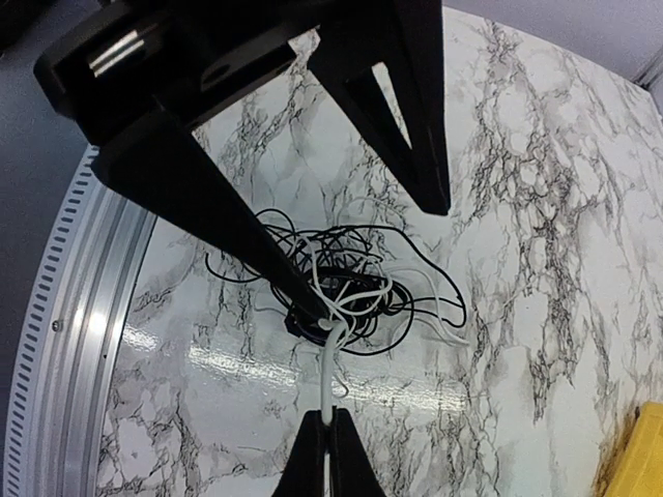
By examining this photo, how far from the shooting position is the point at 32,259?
0.295 m

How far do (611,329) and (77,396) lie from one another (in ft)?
1.769

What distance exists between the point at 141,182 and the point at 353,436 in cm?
7.5

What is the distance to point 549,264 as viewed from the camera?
0.311 metres

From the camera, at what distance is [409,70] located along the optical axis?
3.54 inches

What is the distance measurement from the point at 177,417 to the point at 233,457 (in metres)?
0.056

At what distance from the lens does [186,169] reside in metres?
0.072

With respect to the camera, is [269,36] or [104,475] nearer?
[269,36]

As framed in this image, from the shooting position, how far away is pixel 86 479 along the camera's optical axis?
0.229m

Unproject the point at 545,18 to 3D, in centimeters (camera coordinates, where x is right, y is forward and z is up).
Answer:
(38.4, 44.7, 39.4)

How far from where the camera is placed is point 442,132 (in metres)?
0.101

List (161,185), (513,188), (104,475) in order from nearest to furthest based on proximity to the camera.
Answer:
(161,185)
(104,475)
(513,188)

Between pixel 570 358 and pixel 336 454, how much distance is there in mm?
324

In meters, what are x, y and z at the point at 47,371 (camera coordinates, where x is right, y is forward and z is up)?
(-0.266, 0.260, -0.121)

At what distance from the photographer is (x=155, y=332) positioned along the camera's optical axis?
0.279m

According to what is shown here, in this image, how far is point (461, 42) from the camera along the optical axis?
1.347 ft

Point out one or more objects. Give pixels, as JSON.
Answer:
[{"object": "whitish strand", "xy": [330, 362]}, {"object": "cables", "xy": [342, 280]}]

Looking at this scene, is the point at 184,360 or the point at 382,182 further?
the point at 382,182
